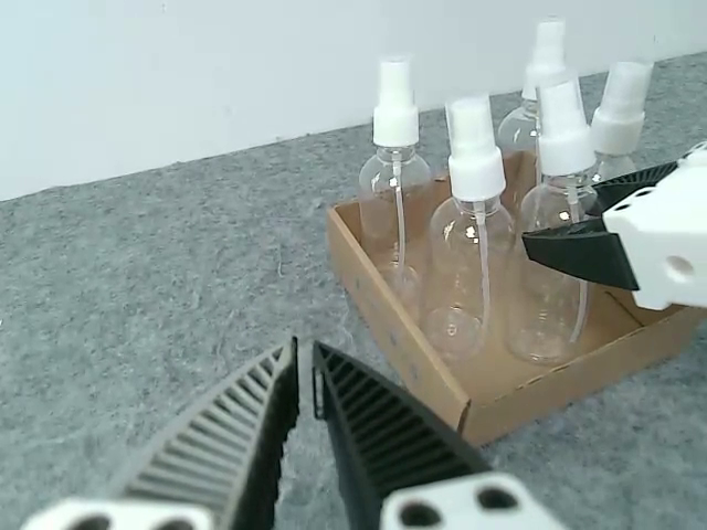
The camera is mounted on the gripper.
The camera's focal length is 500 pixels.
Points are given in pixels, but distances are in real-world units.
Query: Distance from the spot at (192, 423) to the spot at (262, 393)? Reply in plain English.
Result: The distance of the spot at (262, 393) from the spot at (192, 423) is about 15 mm.
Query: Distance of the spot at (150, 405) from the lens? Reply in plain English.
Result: The distance between the lens and the spot at (150, 405) is 261 mm.
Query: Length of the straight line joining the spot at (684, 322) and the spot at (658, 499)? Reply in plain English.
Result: The real-world distance between the spot at (684, 322) and the spot at (658, 499) is approximately 86 mm.
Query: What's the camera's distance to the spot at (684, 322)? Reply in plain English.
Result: The spot at (684, 322) has a depth from the camera of 246 mm.
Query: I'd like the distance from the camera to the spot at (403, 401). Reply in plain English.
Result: The spot at (403, 401) has a depth from the camera of 104 mm.
